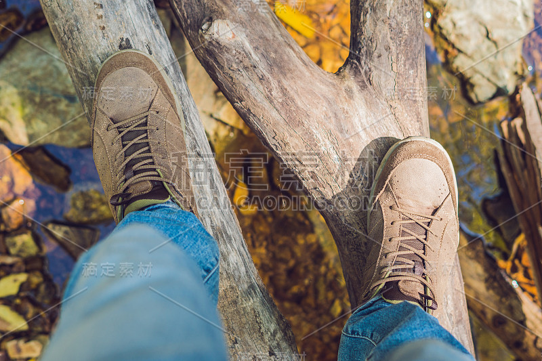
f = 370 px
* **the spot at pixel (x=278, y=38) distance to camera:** 47.4cm
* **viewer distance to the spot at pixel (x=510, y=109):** 64.0cm
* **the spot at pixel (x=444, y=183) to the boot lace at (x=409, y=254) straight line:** 10.3cm
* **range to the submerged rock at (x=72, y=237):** 65.7cm
